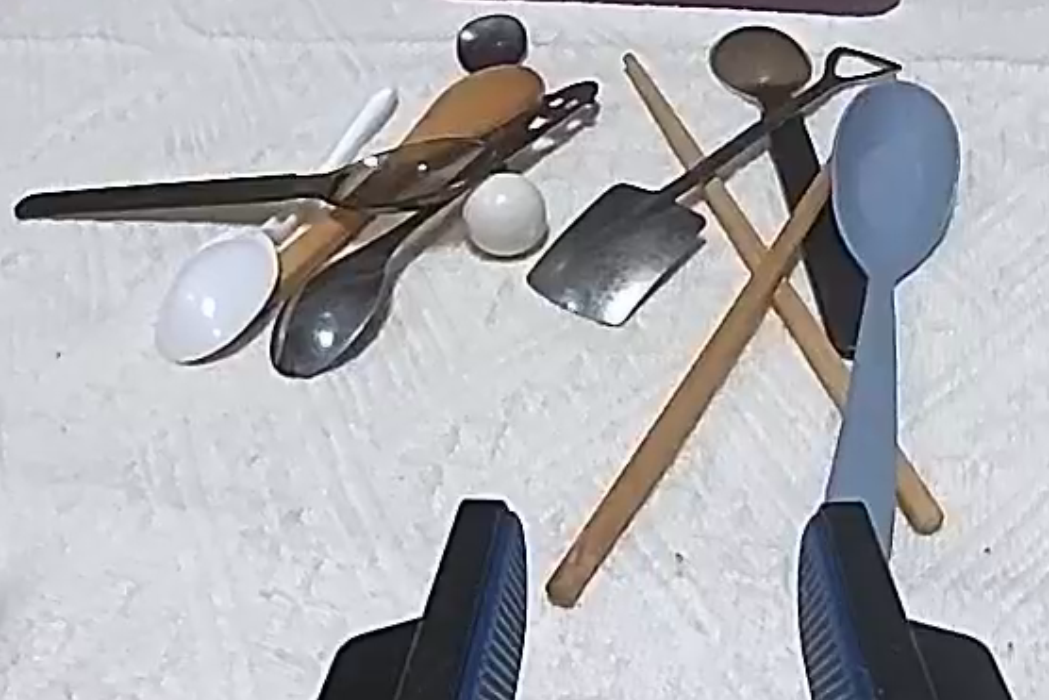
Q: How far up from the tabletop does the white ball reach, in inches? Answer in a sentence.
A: I'd say 0.6 in.
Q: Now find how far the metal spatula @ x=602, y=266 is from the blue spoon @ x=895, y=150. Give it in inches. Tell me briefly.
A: Straight line: 3.3 in.
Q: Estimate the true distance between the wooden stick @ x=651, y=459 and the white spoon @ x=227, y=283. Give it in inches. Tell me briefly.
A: Just about 4.9 in.
